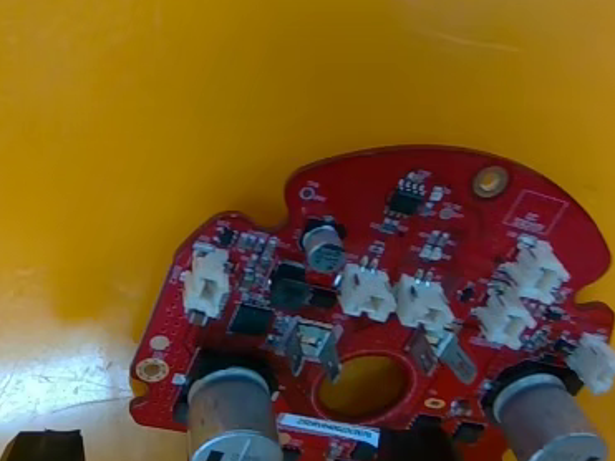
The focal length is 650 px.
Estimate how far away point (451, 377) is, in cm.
12.9
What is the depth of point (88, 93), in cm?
10.9
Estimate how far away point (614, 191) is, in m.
0.13
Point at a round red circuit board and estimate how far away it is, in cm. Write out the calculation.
Position in the image: (385, 324)
Edge pixels: (140, 342), (611, 309)
Size in the image = √((611 − 140)² + (342 − 309)²) = 472 px
Physical size ≈ 9.1 cm
Distance from the camera = focal length × physical size / size in the image = 650 × 9.1 / 472 = 12.5 cm
